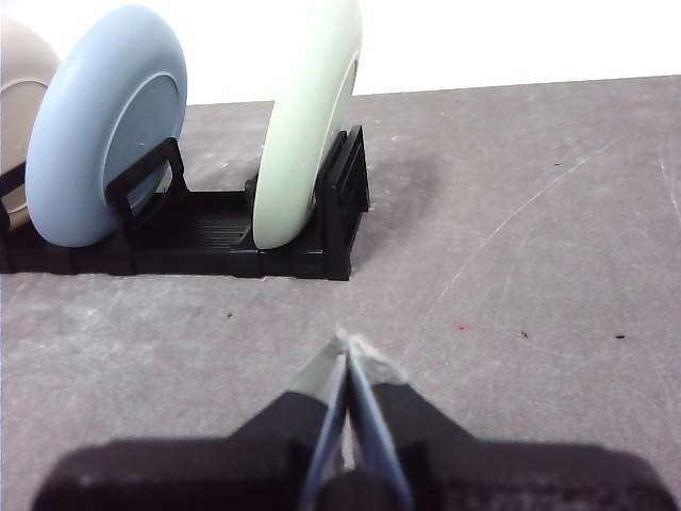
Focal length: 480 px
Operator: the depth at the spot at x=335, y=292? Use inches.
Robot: About 13.7 inches.
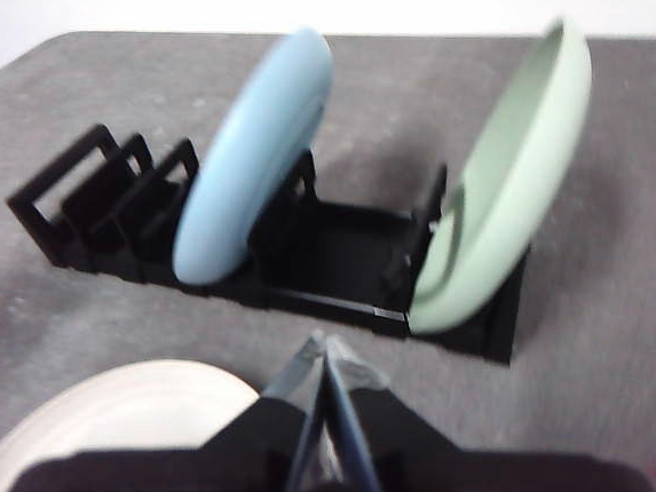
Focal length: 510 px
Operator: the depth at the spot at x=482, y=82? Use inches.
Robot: About 23.1 inches.
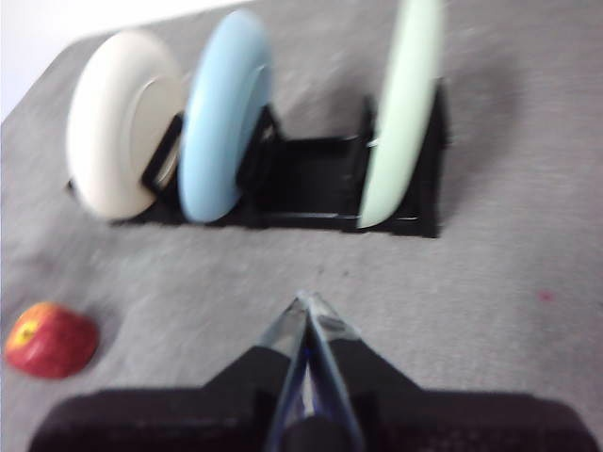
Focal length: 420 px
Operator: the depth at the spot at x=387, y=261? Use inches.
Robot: About 15.0 inches.
